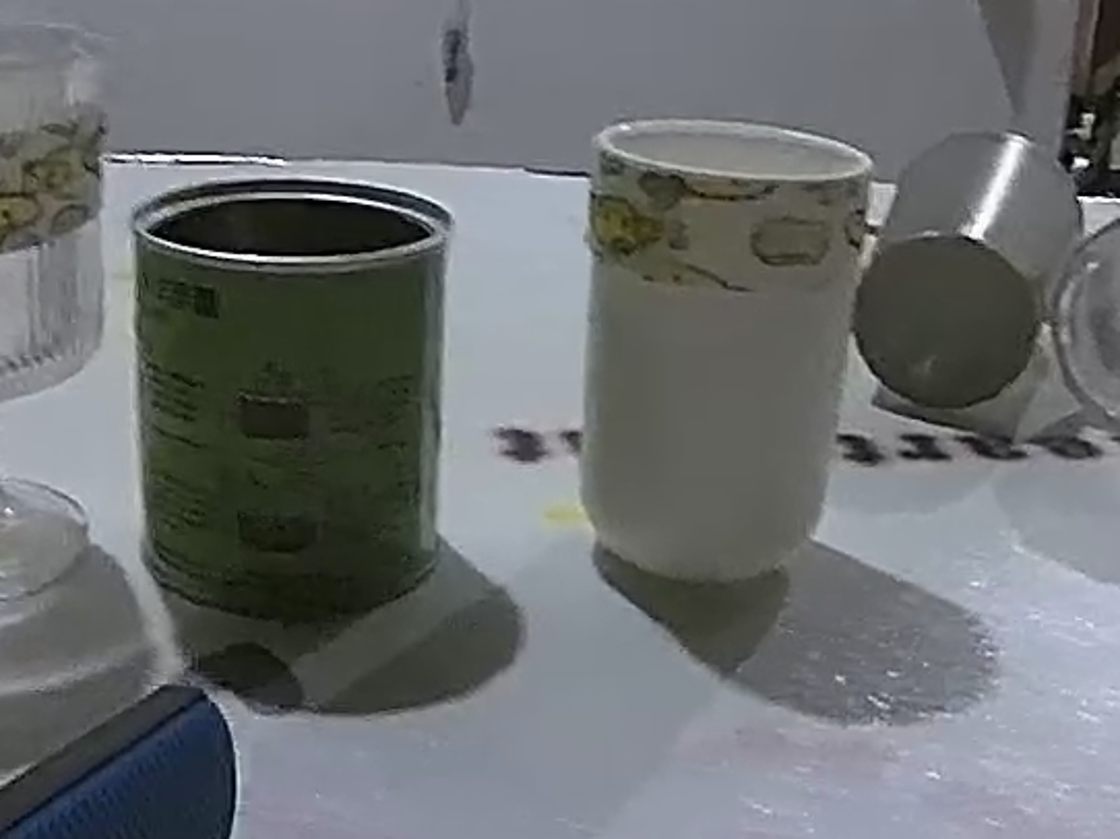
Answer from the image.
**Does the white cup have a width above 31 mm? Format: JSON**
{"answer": true}

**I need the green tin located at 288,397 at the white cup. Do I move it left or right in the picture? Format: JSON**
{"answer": "right"}

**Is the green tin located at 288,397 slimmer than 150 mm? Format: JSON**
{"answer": true}

